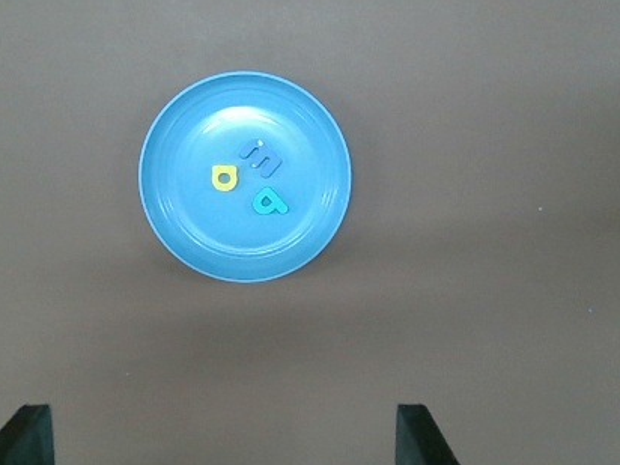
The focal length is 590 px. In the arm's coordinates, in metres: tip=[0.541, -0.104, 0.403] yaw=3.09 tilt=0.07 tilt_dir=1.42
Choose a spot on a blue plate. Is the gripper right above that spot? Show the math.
Blue plate: at (244, 167)
Where the gripper would land: (255, 196)
Gap right in the image ~ -0.010 m
Gap up in the image ~ 0.027 m
Image right, in the arm's axes = (cos(yaw), sin(yaw)) = (cos(3.09), sin(3.09)) = (-0.999, 0.052)
Image up, in the arm's axes = (-sin(yaw), cos(yaw)) = (-0.052, -0.999)
Move = gap right * image right + gap up * image up = -0.010 * (-0.999, 0.052) + 0.027 * (-0.052, -0.999) = (0.009, -0.027) m
Target = tip + move = (0.541, -0.104) + (0.009, -0.027) = (0.550, -0.131) m
Length of the move = sqrt(0.009**2 + (-0.027)**2) = 0.028 m
Lined up (within 0.02 m)? 0.028 >= 0.02, so no
